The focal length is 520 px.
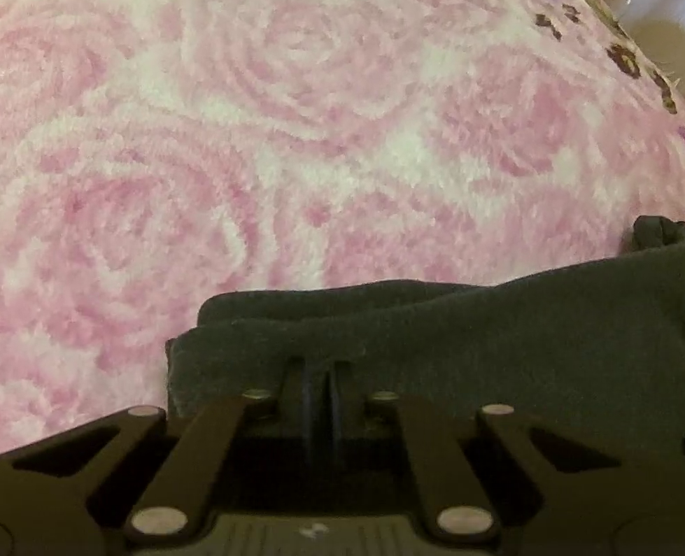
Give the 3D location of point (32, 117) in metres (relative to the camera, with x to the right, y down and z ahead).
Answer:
(-0.124, -0.063, 0.175)

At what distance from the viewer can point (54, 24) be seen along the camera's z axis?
0.630 feet

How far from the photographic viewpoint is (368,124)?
9.56 inches

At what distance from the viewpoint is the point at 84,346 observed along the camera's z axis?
15.9cm

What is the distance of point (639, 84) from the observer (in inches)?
14.94

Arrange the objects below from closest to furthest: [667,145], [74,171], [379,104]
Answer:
[74,171], [379,104], [667,145]

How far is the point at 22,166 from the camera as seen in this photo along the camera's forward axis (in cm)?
16.8

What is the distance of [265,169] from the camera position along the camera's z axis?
212 millimetres

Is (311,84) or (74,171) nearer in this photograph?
(74,171)

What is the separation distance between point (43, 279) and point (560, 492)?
6.55 inches

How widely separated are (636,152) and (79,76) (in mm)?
360

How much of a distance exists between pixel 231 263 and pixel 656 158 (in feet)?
1.098

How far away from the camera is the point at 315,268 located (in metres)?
0.206

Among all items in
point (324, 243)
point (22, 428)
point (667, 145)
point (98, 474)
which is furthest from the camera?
point (667, 145)

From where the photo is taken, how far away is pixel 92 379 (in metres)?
0.157

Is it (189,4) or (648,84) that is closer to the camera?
(189,4)

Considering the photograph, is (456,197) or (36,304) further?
(456,197)

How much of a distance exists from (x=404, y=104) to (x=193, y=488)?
0.752ft

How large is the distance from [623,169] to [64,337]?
0.343 metres

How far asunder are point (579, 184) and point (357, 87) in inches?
5.86

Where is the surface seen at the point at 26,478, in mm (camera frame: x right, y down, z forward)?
(-47, 31, 64)

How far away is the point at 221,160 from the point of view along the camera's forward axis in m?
0.205

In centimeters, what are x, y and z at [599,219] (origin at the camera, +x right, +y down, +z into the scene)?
(15.5, -3.4, 28.7)
